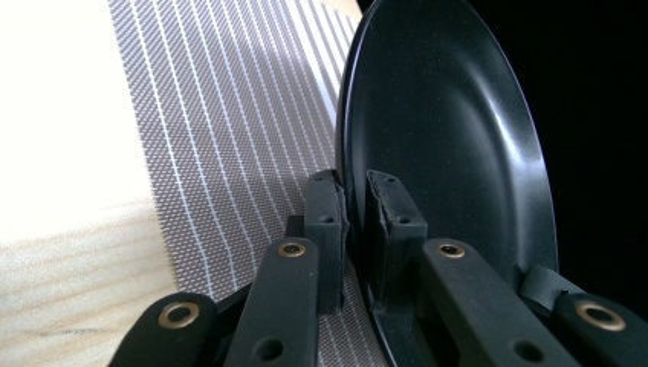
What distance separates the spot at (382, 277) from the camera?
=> 80 millimetres
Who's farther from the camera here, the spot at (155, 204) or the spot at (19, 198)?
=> the spot at (155, 204)
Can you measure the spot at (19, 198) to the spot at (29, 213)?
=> 6 millimetres
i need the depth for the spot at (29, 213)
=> 112 millimetres
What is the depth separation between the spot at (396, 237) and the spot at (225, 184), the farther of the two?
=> 97 millimetres
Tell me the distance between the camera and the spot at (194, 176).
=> 162 millimetres
